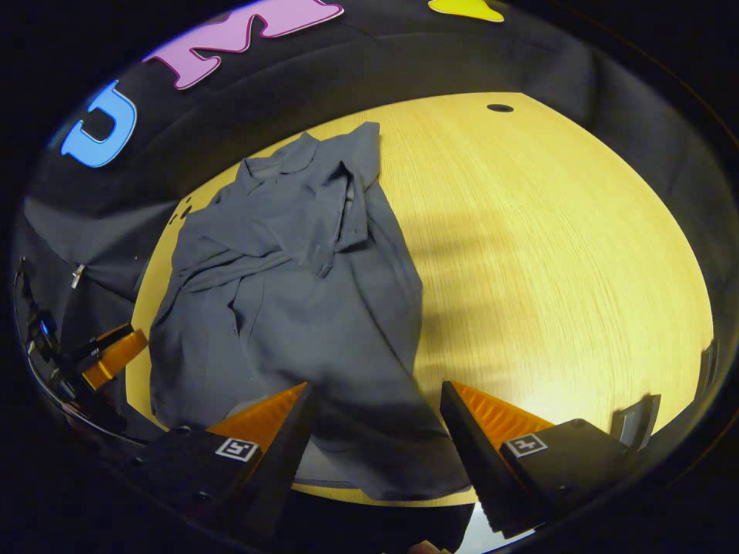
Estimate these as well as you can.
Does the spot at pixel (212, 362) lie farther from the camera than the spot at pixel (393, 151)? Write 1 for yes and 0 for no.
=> 0
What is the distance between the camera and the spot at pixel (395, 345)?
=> approximately 7.9in
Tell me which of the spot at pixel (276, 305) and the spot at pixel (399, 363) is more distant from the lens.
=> the spot at pixel (276, 305)
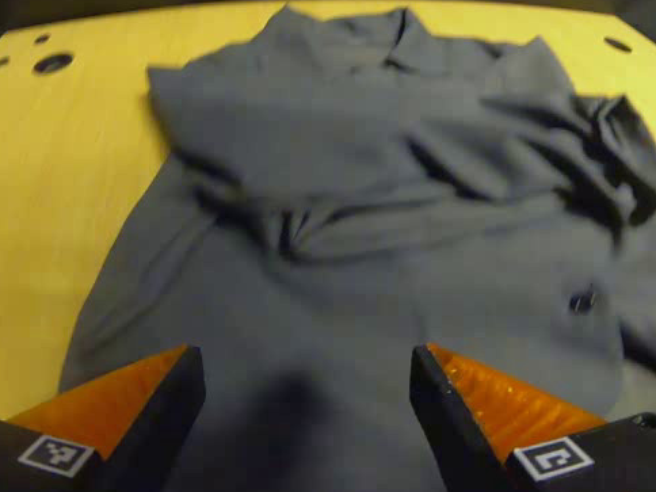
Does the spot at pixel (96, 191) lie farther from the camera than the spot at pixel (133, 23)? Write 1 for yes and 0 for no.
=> 0
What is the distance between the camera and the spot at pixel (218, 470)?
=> approximately 7.5in
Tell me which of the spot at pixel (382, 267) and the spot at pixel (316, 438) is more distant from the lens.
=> the spot at pixel (382, 267)
